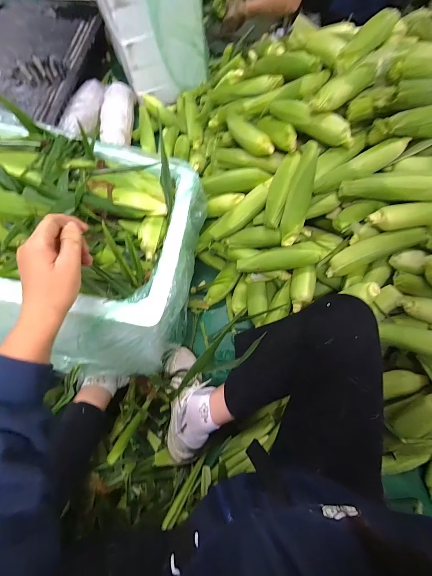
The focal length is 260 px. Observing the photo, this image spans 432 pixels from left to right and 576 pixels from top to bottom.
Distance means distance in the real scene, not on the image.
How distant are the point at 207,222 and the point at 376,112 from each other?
18.20 inches

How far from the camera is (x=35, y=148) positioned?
59.3 cm

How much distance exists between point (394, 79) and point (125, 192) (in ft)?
2.001

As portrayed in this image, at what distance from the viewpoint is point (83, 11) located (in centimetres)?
115.8

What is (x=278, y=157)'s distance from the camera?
0.708 metres

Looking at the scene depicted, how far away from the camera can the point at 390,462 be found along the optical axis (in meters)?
0.628

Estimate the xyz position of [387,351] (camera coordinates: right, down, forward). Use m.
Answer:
(0.406, 0.150, 0.625)

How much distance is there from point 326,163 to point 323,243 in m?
0.198

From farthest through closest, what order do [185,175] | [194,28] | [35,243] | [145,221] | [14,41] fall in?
1. [14,41]
2. [194,28]
3. [185,175]
4. [145,221]
5. [35,243]

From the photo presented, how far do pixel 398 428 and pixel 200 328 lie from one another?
56.3 centimetres

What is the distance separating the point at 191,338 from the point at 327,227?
1.670ft

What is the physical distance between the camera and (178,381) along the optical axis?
0.656 m

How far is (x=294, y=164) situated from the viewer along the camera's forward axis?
660 millimetres

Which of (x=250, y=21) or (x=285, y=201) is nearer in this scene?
(x=285, y=201)

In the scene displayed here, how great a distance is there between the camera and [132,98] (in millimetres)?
1085

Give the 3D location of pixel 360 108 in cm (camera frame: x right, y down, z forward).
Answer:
(32.6, -40.5, 59.4)

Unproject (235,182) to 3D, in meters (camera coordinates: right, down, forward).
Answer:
(0.054, -0.293, 0.732)

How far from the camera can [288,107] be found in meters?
0.640

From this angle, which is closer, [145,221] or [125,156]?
[145,221]

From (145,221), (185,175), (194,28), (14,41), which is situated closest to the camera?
(145,221)

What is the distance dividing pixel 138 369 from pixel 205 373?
0.242m

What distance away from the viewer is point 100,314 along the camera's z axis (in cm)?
42.1

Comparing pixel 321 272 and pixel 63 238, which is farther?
pixel 321 272
